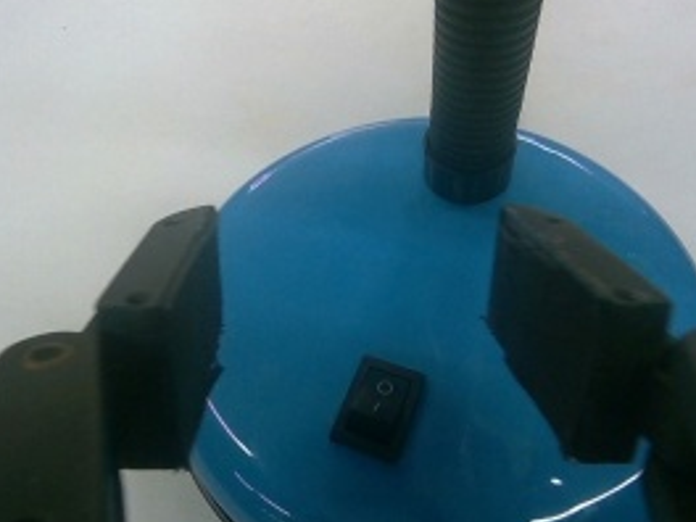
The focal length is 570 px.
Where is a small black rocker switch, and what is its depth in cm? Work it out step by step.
Location: (375, 407)
Opposite edges: (364, 451), (397, 368)
Size in pixels = sqrt((397 - 364)^2 + (451 - 368)^2) = 89 px
Real size ≈ 2.0 cm
Distance from the camera = focal length * real size / size in pixels = 570 * 2.0 / 89 = 12.8 cm
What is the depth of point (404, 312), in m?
0.140
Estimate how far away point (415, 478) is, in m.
0.117
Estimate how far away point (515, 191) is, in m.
0.160
